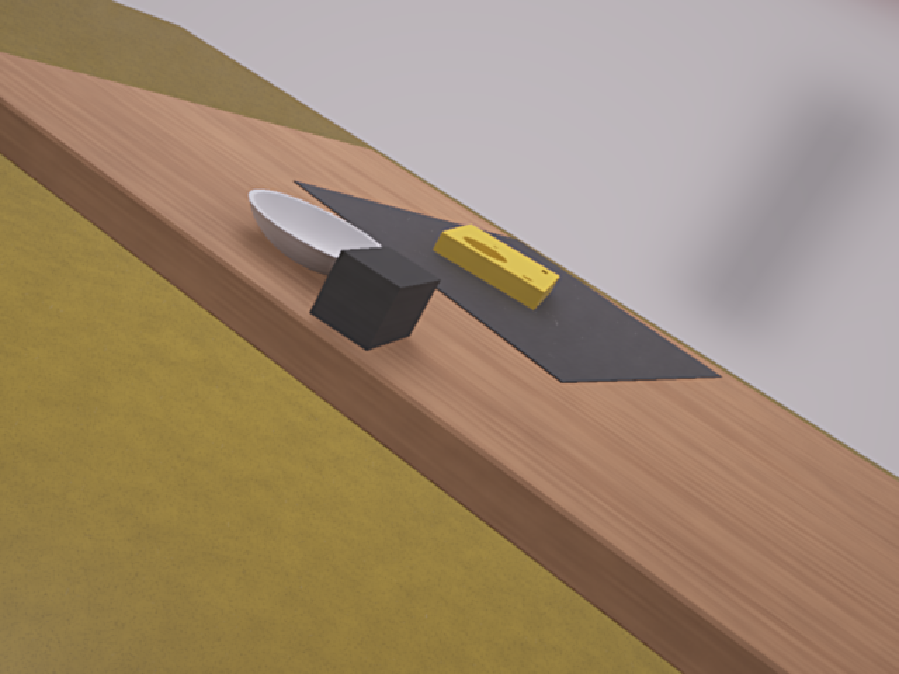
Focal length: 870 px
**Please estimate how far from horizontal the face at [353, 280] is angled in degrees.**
90

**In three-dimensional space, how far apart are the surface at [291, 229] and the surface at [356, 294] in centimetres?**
13.2

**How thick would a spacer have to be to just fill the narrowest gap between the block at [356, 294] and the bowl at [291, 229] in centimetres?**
0.4

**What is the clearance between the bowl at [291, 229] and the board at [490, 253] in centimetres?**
15.8

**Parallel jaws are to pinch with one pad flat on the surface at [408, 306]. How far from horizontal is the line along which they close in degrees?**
0

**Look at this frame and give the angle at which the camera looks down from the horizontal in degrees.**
16

